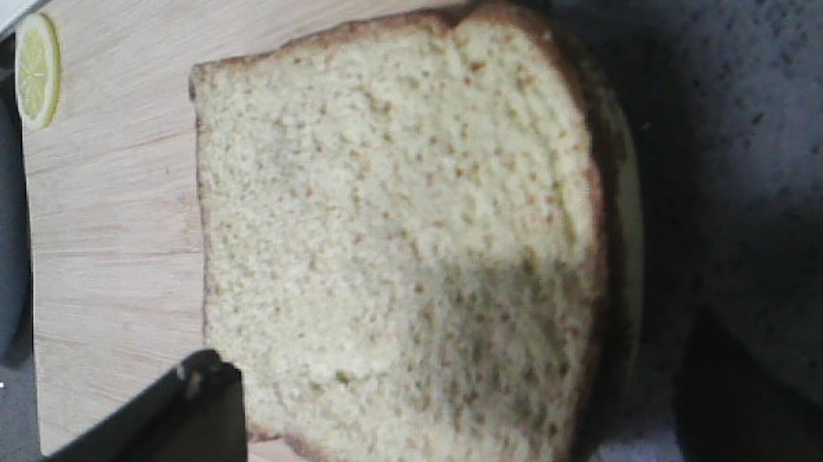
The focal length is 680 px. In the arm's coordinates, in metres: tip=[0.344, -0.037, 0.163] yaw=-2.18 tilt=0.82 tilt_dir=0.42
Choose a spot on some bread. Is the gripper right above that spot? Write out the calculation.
Bread: pixel (407, 220)
Going straight down, the gripper lands at: (535, 373)
Error right in the picture ≈ -0.033 m
Error up in the picture ≈ 0.030 m
Picture right, in the arm's axes = (cos(yaw), sin(yaw)) = (cos(-2.18), sin(-2.18)) = (-0.572, -0.820)
Picture up, in the arm's axes = (-sin(yaw), cos(yaw)) = (0.820, -0.572)
Move = error right × picture right + error up × picture up = -0.033 × (-0.572, -0.820) + 0.030 × (0.820, -0.572) = (0.043, 0.010) m
New position = tip + move = (0.344, -0.037) + (0.043, 0.010) = (0.387, -0.027) m
Length of the move = √(0.043² + 0.010²) = 0.044 m
Lined up (within 0.02 m)? 0.044 ≥ 0.02, so no
